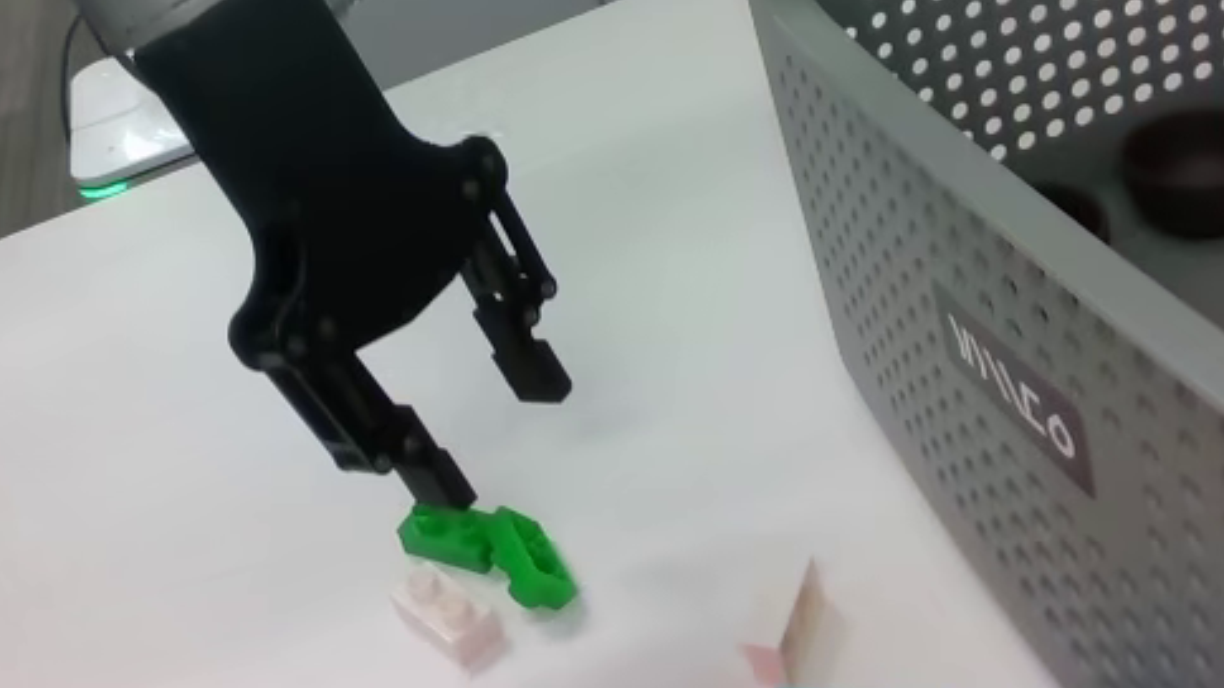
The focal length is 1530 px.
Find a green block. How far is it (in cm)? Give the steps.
Location: (504, 552)
Endpoints: (498, 512), (554, 609)
Size in the image = √((554 − 498)² + (609 − 512)²) = 112 px
Real size ≈ 3.3 cm
Depth = focal length × real size ÷ size in the image = 1530 × 3.3 ÷ 112 = 45.1 cm
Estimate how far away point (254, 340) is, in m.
0.369
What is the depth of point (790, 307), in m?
0.512
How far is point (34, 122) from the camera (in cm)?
260.7
